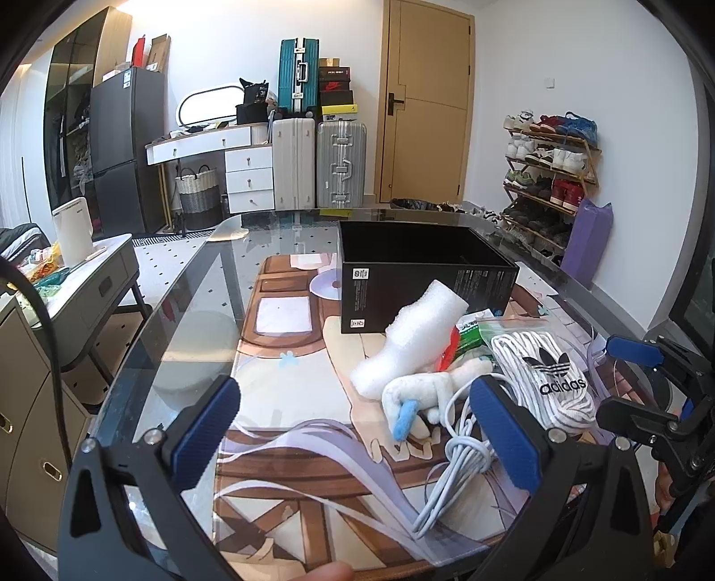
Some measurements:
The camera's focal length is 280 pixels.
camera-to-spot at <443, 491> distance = 100 mm
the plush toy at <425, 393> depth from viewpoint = 166 mm
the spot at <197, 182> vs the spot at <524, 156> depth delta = 294 mm
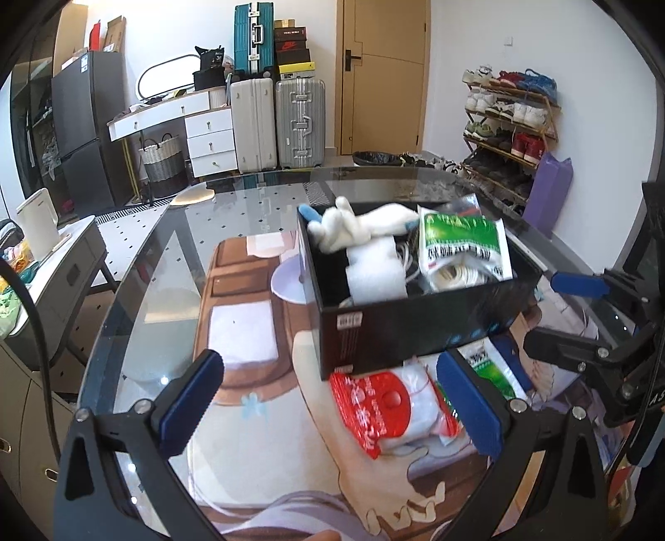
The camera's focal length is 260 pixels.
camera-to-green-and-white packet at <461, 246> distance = 170 mm
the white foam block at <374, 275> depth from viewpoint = 164 mm
